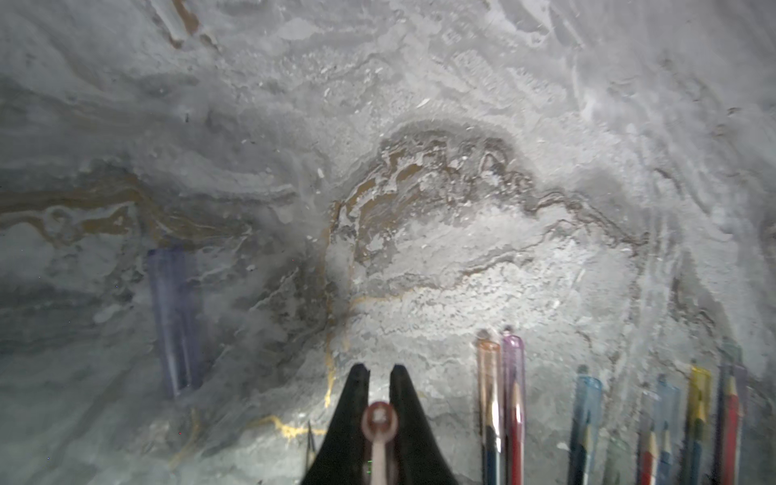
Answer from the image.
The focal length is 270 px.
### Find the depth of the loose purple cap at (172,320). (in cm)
9.4 centimeters

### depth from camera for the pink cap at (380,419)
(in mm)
70 millimeters

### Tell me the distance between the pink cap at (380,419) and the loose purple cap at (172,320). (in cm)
7.7 centimeters

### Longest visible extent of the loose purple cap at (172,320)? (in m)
0.047 meters

